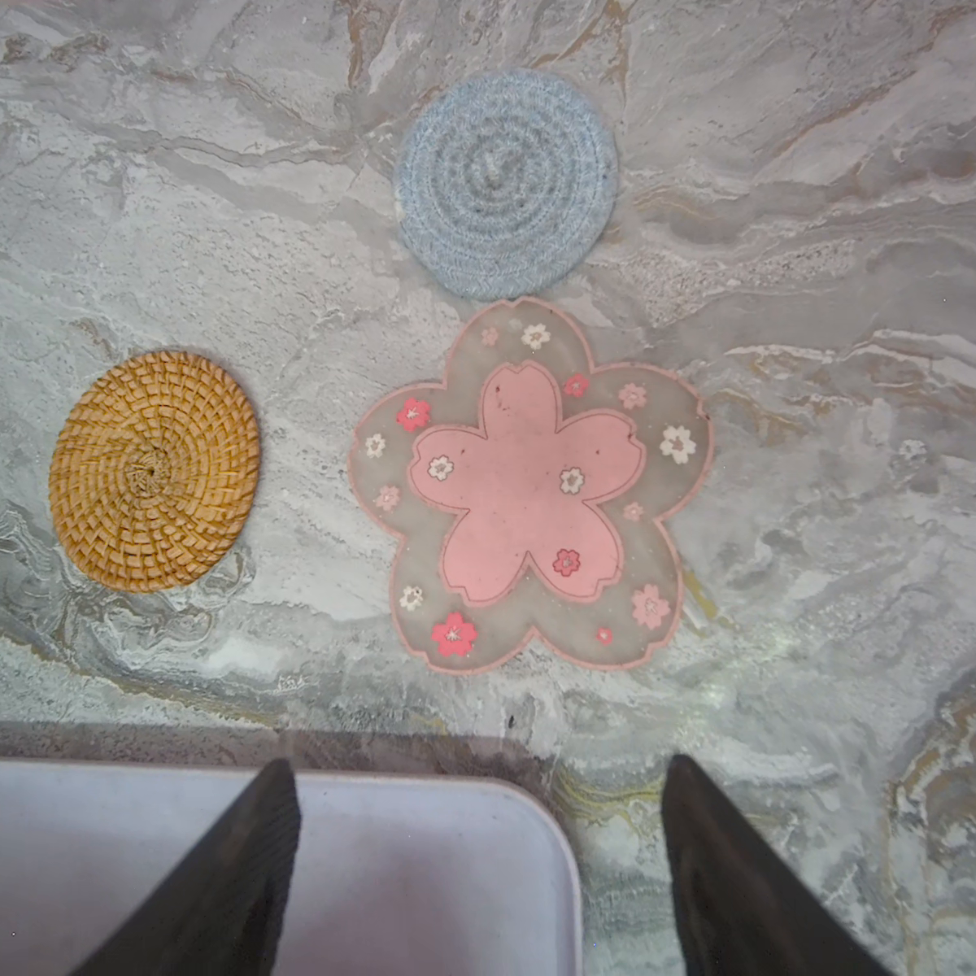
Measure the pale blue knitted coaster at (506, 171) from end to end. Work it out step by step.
Real size ≈ 10.3 cm
Opposite edges: (397, 200), (616, 169)
Size in the image = √((616 − 397)² + (200 − 169)²) = 221 px
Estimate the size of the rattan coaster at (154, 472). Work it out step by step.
Real size ≈ 10.7 cm
Opposite edges: (154, 352), (154, 590)
Size in the image = 590 − 352 = 238 px
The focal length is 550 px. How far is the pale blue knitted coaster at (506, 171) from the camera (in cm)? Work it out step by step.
Depth = focal length × real size / size in the image = 550 × 10.3 / 221 = 25.6 cm
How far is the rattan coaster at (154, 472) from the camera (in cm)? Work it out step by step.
Depth = focal length × real size / size in the image = 550 × 10.7 / 238 = 24.7 cm
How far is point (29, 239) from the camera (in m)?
0.296
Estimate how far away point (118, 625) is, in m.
0.252
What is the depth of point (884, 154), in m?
0.237
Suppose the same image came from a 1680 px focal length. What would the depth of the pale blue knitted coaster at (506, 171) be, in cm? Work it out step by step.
Depth = focal length × real size / size in the image = 1680 × 10.3 / 221 = 78.3 cm
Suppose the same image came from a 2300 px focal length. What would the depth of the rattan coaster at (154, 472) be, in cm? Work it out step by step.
Depth = focal length × real size / size in the image = 2300 × 10.7 / 238 = 103.4 cm
